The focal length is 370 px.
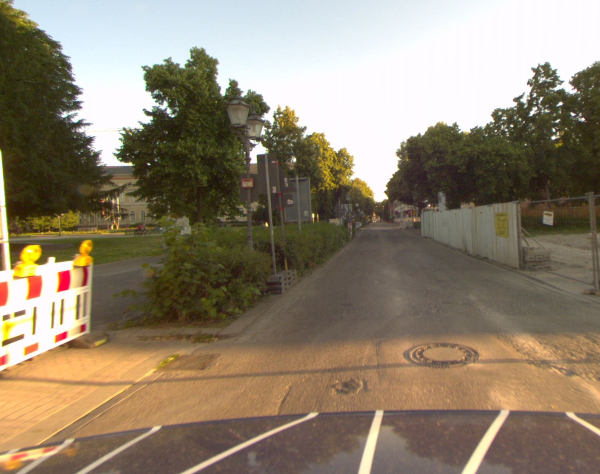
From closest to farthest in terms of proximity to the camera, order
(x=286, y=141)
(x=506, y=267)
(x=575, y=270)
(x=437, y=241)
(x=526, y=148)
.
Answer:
(x=575, y=270)
(x=506, y=267)
(x=437, y=241)
(x=526, y=148)
(x=286, y=141)

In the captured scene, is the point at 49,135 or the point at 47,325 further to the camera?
the point at 49,135

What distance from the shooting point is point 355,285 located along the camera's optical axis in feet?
32.2

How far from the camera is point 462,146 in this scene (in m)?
27.8

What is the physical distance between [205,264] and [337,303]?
109 inches

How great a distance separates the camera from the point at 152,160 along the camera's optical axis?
25129mm

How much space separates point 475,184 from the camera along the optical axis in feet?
106

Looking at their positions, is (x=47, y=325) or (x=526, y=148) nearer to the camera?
(x=47, y=325)

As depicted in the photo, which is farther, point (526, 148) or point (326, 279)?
point (526, 148)

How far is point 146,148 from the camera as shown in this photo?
25.2 metres

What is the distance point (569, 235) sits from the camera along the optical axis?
23.1 metres

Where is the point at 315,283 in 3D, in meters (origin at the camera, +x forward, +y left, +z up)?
(10.75, -0.54, -1.32)

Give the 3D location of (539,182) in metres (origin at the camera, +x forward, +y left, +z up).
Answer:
(31.81, -23.28, 5.26)

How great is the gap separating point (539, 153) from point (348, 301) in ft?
99.2

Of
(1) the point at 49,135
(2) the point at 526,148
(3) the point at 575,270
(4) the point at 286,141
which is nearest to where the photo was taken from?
(3) the point at 575,270

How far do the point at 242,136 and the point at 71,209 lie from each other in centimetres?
2113

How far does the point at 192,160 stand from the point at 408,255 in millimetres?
13959

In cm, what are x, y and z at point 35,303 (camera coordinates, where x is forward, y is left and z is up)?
(486, 279, -73)

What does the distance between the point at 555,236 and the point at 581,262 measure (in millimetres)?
14832

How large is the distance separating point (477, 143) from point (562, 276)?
74.0 ft

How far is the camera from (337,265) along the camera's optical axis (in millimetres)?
14748

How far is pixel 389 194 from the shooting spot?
59.5 meters

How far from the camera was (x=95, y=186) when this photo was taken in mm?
23556
